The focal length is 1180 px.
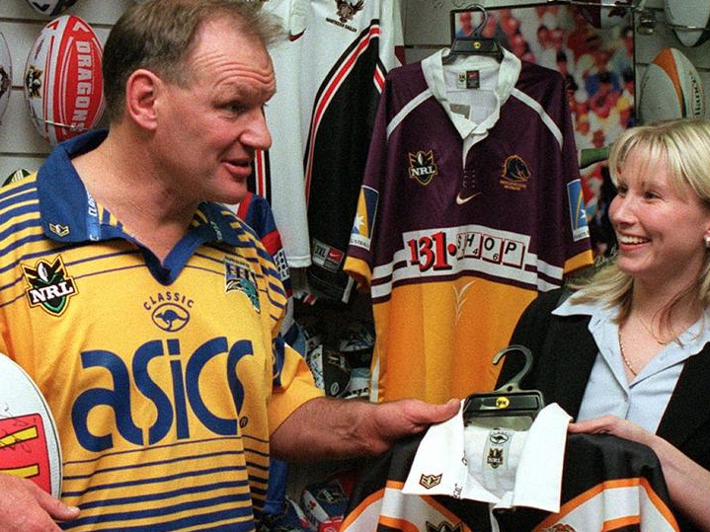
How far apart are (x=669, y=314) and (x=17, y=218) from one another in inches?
48.7

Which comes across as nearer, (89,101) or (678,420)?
(678,420)

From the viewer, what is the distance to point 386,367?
3.73 meters

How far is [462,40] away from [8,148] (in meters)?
1.48

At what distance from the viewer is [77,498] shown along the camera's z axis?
1895 mm

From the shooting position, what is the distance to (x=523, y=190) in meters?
3.66

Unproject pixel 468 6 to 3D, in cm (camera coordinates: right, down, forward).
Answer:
(37, -84, 379)

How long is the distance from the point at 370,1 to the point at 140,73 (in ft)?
6.31

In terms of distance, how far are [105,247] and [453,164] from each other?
6.12 feet

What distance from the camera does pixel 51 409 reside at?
1878 mm

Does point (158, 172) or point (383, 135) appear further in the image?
point (383, 135)

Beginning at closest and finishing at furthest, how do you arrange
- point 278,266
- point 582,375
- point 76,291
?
point 76,291 → point 582,375 → point 278,266

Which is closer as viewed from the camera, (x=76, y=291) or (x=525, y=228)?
(x=76, y=291)

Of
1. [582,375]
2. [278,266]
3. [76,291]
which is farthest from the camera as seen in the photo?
[278,266]

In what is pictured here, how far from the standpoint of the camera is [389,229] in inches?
145

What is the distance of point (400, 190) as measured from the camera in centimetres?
369

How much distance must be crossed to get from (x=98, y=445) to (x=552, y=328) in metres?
0.96

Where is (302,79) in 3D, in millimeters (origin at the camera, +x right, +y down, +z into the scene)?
(-165, -592, 3755)

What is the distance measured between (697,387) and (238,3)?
1097mm

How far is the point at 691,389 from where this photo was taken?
216cm

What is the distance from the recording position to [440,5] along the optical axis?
4.26m

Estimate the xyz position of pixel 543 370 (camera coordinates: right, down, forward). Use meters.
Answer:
(0.38, 0.21, 2.34)

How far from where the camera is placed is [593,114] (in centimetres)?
391
